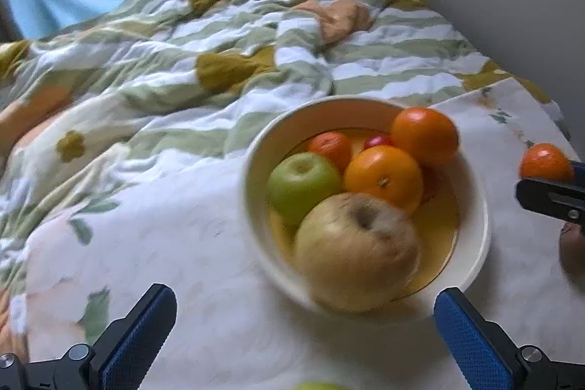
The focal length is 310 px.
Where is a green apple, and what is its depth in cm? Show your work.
Position in the image: (304, 179)
Opposite edges: (272, 206), (329, 161)
Apparent size = √((329 − 272)² + (206 − 161)²) = 73 px
True size ≈ 5.0 cm
Distance = focal length × true size ÷ apparent size = 310 × 5.0 ÷ 73 = 21.2 cm
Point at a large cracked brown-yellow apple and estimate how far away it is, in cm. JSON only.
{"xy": [357, 248], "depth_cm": 14.9}
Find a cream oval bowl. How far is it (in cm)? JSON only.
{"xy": [338, 112], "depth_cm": 27.3}
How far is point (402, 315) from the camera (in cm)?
17.6
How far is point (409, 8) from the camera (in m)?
0.814
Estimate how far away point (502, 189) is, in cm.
26.9
